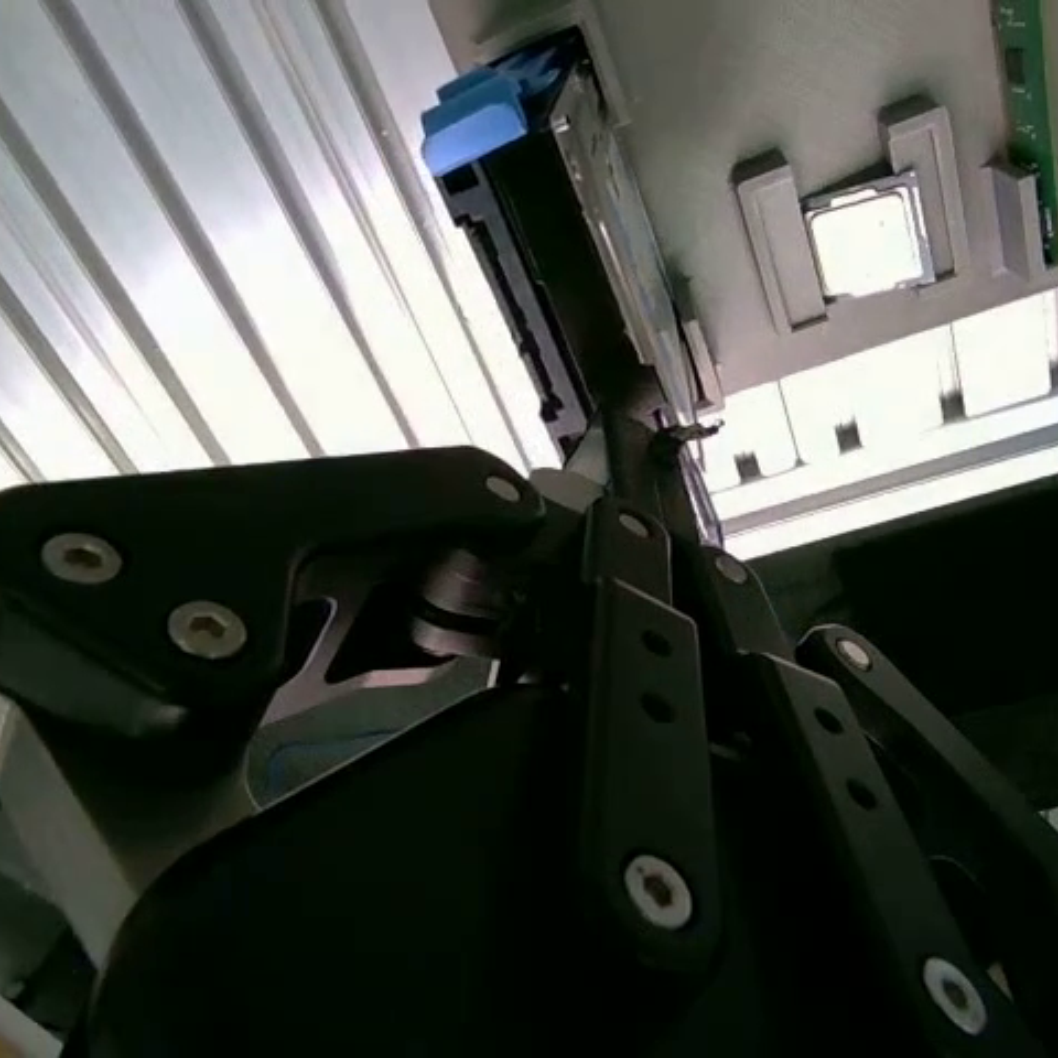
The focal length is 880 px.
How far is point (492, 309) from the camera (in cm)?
31.5
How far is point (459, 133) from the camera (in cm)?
13.2
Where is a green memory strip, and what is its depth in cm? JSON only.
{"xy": [1023, 126], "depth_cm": 25.8}
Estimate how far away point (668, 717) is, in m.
0.084
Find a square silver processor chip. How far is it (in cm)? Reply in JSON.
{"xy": [867, 225], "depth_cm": 27.8}
